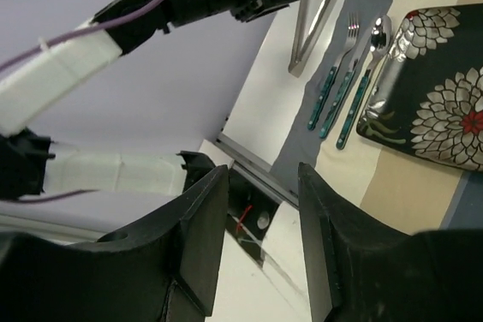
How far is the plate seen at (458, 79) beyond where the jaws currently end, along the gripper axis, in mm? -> 214 millimeters
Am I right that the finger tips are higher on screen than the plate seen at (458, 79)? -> no
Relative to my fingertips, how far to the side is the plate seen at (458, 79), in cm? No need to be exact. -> 22 centimeters to the right
